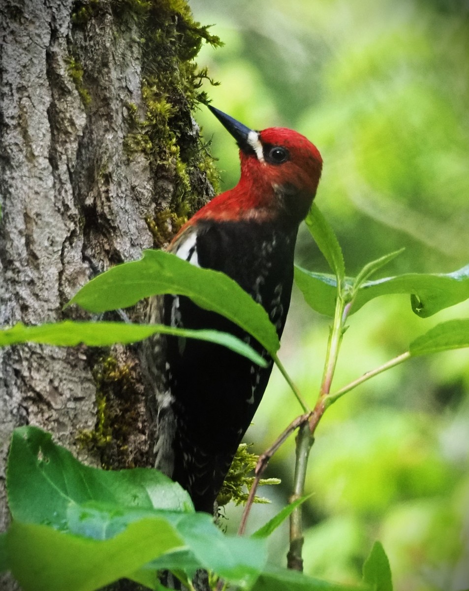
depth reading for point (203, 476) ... 51.7 cm
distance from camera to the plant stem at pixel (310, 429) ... 37.9 cm
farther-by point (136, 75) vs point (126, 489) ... 16.1 cm
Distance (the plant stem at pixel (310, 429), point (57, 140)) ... 19.5 cm
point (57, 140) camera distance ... 47.7 cm
